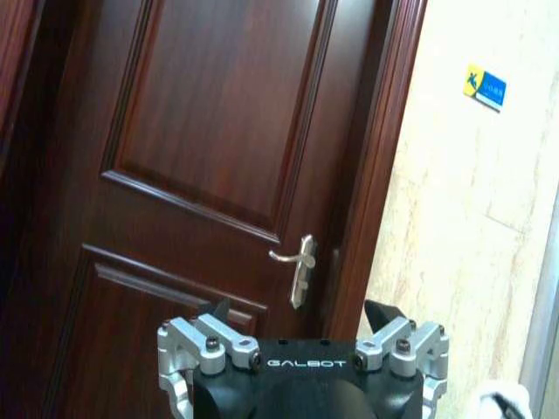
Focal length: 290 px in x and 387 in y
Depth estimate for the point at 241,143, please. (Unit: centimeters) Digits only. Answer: 72.2
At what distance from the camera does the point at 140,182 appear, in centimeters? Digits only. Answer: 67.4
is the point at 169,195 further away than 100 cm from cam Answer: No
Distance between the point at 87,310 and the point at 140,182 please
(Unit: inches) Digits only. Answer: 9.9
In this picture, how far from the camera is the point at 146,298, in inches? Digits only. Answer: 26.5
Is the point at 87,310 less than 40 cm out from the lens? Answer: No
